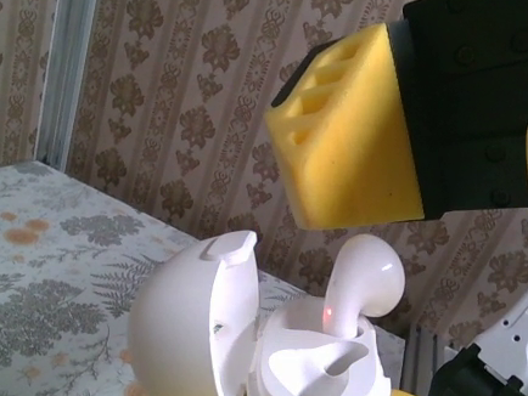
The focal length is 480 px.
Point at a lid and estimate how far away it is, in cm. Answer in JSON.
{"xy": [195, 310], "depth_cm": 6.0}
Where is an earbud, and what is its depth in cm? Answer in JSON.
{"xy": [368, 273], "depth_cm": 8.4}
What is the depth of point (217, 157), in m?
0.812
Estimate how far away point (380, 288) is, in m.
0.085
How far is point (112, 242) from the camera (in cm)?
68.8
